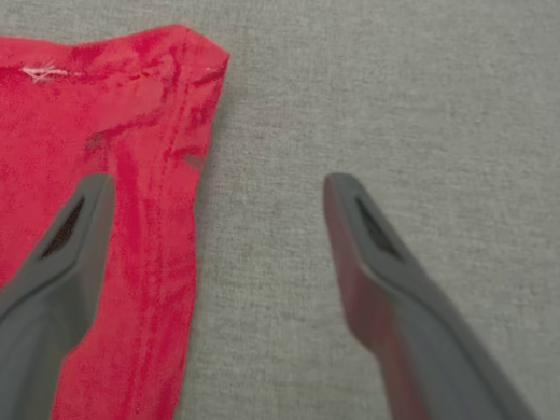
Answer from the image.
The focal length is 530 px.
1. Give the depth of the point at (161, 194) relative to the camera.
Somewhere near 18.6 cm.
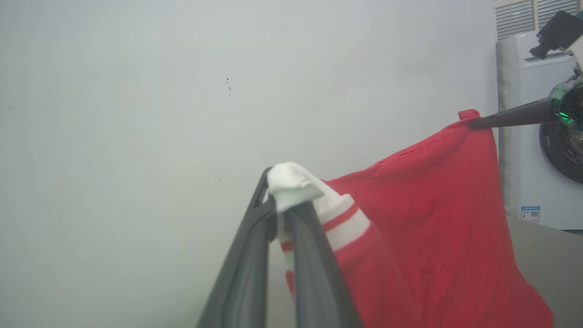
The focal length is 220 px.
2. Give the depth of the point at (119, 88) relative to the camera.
Somewhere near 55.9 cm.
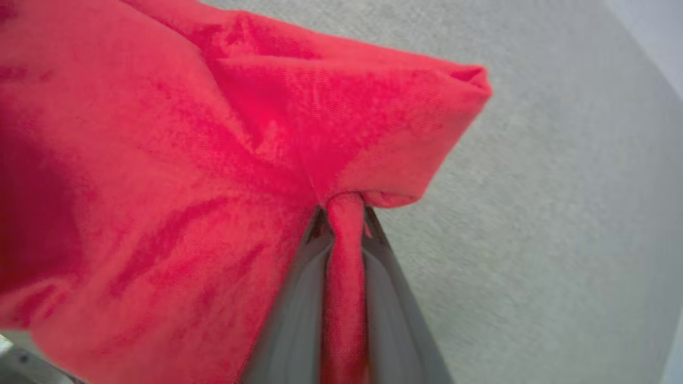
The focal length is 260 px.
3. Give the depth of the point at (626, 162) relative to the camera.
Somewhere near 21.5 cm.
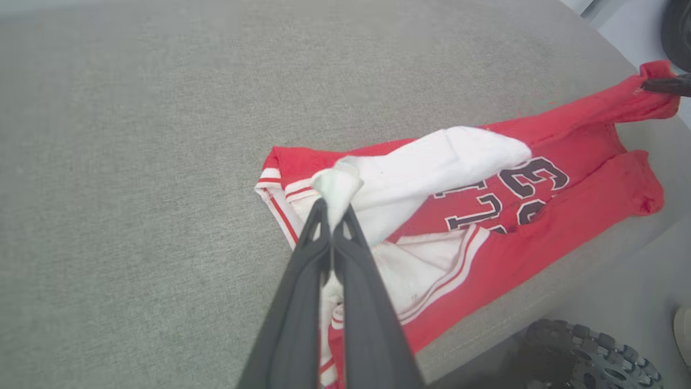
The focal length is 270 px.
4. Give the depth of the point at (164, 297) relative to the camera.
Somewhere near 18.0 cm.
